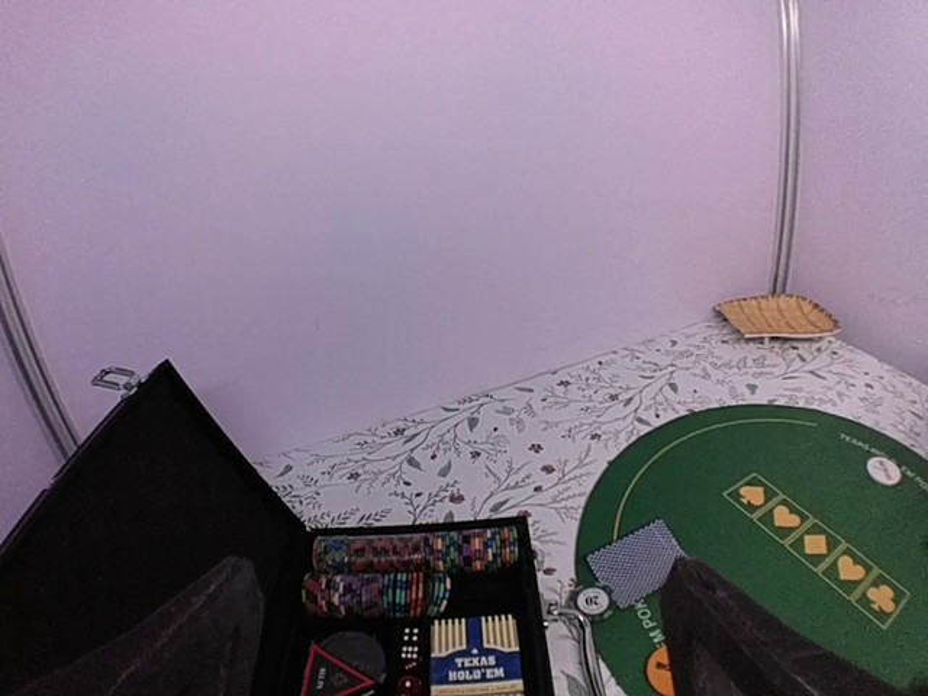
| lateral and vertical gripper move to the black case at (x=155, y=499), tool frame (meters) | left: 0.213, down: 0.136 |
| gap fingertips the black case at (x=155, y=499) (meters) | 0.294 |
